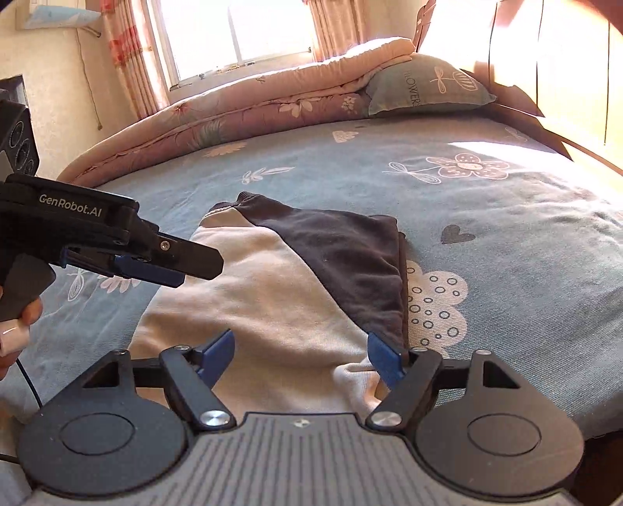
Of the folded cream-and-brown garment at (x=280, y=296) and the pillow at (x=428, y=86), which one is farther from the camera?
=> the pillow
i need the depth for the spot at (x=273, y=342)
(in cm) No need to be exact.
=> 20 cm
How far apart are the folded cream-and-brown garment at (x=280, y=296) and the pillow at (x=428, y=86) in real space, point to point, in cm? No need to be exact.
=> 87 cm
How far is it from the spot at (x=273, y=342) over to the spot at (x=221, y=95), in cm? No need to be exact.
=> 103 cm
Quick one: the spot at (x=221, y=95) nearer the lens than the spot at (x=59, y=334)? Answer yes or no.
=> no
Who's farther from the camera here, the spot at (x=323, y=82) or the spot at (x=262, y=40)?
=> the spot at (x=262, y=40)
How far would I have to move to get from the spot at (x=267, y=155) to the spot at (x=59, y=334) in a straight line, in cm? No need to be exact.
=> 60 cm
